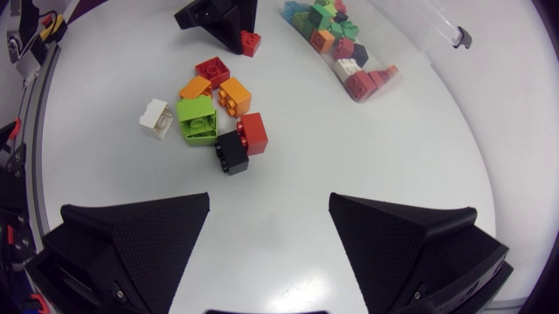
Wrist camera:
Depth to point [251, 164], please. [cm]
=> 20.4
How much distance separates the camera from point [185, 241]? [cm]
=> 7.7
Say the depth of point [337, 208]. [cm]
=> 9.5
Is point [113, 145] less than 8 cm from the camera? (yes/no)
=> No
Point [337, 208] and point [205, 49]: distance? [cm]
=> 26.7
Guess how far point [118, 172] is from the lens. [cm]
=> 17.0
